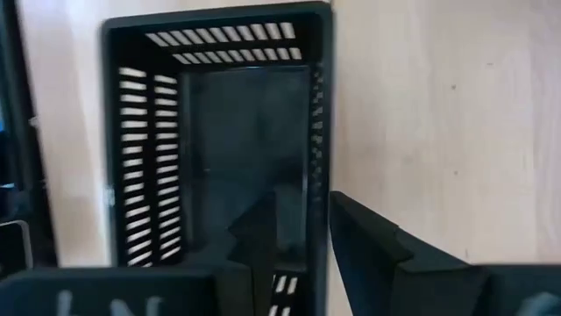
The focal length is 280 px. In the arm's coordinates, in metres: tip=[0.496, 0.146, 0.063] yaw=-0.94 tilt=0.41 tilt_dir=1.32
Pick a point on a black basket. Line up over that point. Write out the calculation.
Black basket: at (216, 74)
Spot straight below the gripper: (314, 197)
Error right in the image ≈ -0.071 m
Error up in the image ≈ 0.068 m
Image right, in the arm's axes = (cos(yaw), sin(yaw)) = (cos(-0.94), sin(-0.94)) = (0.590, -0.808)
Image up, in the arm's axes = (-sin(yaw), cos(yaw)) = (0.808, 0.590)
Move = error right × image right + error up × image up = -0.071 × (0.590, -0.808) + 0.068 × (0.808, 0.590) = (0.013, 0.097) m
Target = tip + move = (0.496, 0.146) + (0.013, 0.097) = (0.509, 0.243) m
Length of the move = √(0.013² + 0.097²) = 0.098 m
Lined up already (within 0.02 m)? 0.098 ≥ 0.02, so no
